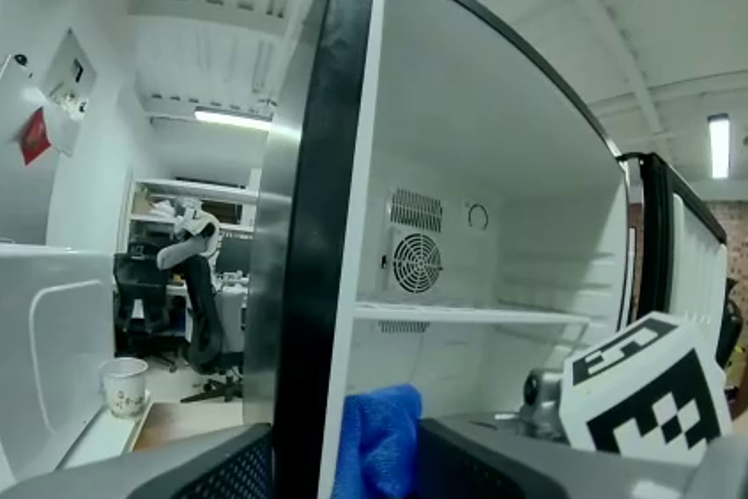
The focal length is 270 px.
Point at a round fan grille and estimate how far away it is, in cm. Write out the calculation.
Pixel: (416, 264)
Endpoints: (417, 234), (417, 292)
Span in the image = 292 − 234 = 58 px
Physical span ≈ 8.0 cm
Depth = focal length × physical span ÷ span in the image = 270 × 8.0 ÷ 58 = 37.2 cm
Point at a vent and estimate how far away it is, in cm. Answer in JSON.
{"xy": [412, 211], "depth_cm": 36.0}
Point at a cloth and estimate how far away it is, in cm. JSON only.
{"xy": [377, 422], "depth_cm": 12.4}
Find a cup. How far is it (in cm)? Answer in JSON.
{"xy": [126, 374], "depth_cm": 35.2}
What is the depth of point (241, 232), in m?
3.055
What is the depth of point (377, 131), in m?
0.276
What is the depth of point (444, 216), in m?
0.381
